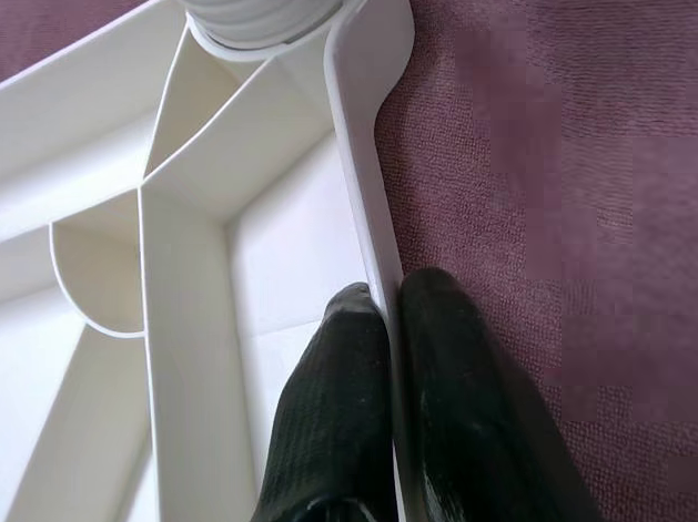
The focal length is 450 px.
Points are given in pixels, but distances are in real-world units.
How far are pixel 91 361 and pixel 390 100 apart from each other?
0.408 ft

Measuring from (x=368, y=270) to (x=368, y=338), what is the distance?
1.9 cm

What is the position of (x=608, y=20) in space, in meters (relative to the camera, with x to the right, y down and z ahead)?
(0.063, -0.059, 0.109)

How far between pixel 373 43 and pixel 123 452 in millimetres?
147

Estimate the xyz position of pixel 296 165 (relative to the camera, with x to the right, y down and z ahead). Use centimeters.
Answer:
(-1.6, -3.0, 14.4)

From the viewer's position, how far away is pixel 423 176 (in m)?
0.121

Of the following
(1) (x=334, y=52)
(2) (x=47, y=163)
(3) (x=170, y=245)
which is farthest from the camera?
(2) (x=47, y=163)

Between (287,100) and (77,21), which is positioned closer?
(287,100)

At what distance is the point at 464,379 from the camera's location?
2.41 inches

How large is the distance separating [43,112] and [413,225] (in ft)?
0.531

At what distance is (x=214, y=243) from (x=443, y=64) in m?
0.089

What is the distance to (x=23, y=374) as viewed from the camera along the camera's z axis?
0.603 feet

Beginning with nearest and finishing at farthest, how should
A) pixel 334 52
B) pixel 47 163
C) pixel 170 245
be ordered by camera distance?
1. pixel 334 52
2. pixel 170 245
3. pixel 47 163

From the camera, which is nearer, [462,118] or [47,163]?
[462,118]

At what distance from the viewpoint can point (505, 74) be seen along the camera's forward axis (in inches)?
4.62

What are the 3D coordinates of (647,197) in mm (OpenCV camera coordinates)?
(65, -14, 98)

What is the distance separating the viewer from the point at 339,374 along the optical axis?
0.065 meters

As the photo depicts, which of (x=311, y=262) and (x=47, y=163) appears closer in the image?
(x=311, y=262)

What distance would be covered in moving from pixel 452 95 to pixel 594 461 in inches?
3.67

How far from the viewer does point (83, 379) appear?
0.480ft

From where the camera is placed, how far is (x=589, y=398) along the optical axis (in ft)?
0.307

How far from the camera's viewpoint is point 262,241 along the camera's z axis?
0.147m

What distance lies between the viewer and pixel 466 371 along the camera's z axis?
0.062 metres
